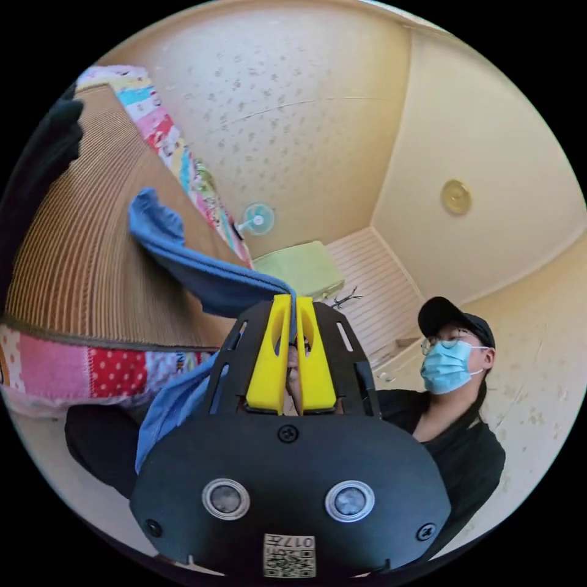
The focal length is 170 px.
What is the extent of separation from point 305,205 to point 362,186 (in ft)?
3.629

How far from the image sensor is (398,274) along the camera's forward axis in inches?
132.55

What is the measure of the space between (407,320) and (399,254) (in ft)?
4.691

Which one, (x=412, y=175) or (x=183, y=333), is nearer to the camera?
(x=183, y=333)

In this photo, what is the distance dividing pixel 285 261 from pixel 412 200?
251.6cm

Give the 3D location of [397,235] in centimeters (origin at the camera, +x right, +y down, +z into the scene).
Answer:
(207.8, -132.2, 305.7)

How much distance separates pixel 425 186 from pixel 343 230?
1.918m

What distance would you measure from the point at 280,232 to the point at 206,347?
2.629 meters

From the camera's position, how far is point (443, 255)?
7.180 ft

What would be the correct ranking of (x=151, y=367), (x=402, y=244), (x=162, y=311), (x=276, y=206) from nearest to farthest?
(x=151, y=367) → (x=162, y=311) → (x=276, y=206) → (x=402, y=244)

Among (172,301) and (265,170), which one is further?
(265,170)

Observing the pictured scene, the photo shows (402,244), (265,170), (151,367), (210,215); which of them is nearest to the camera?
(151,367)

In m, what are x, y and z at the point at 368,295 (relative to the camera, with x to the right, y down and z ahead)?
(1.457, -0.072, 3.313)

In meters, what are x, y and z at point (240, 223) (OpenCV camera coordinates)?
(-0.766, -1.035, 2.155)

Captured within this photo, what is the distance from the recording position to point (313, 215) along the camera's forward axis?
272.4cm

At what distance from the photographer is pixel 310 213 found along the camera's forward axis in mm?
2645

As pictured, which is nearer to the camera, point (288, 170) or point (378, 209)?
point (288, 170)

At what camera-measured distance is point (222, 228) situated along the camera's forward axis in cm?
140.4

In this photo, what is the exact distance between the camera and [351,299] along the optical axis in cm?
331.1

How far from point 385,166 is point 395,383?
10.498 feet

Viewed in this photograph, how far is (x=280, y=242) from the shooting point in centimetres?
301.2

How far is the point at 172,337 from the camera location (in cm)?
35.1

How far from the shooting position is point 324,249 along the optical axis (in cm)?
327.9
